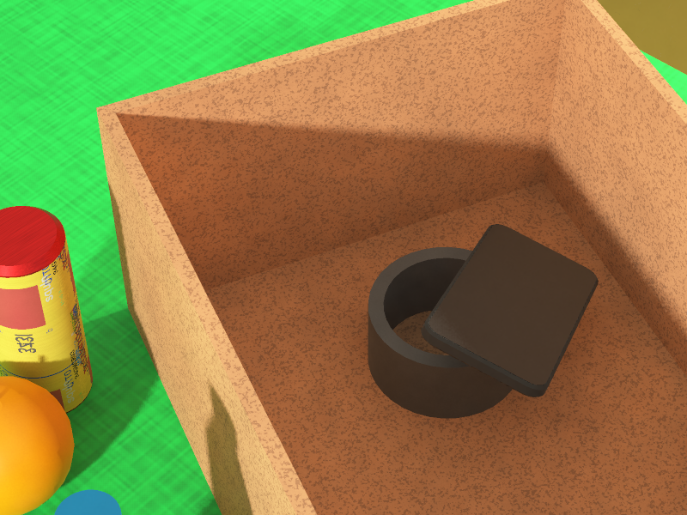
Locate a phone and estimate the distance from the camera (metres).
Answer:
(512, 310), 0.921 metres

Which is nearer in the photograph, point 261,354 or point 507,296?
point 507,296

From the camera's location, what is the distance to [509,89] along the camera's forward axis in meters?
1.015

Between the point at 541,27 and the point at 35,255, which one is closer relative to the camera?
the point at 35,255

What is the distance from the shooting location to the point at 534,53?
100.1 centimetres

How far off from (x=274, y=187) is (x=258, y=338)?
9.4cm

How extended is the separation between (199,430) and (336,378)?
112 millimetres

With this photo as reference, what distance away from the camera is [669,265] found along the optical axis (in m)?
0.957

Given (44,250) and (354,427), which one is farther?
(354,427)

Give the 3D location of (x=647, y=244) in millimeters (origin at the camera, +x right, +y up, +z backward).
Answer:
(183, 8, -976)

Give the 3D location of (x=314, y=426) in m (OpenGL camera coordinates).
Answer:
(-0.017, -0.100, -0.957)

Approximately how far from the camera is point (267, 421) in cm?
75.2

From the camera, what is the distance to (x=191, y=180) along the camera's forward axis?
0.956 m

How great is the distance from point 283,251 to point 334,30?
24.1cm

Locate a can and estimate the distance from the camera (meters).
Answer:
[41,307], 0.891 meters

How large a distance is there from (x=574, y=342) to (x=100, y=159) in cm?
35.1

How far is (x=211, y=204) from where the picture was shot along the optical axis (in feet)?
3.205

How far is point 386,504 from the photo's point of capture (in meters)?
0.919

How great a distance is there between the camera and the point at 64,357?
93.0 centimetres
